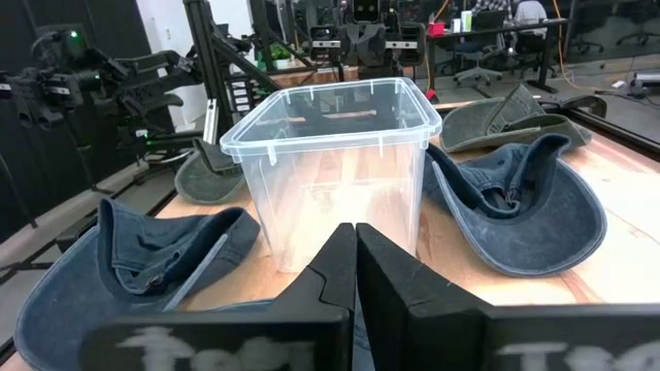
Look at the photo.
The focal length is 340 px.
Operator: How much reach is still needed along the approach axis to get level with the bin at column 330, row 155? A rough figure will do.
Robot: 0.17 m
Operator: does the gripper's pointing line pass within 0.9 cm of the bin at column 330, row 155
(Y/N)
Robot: N
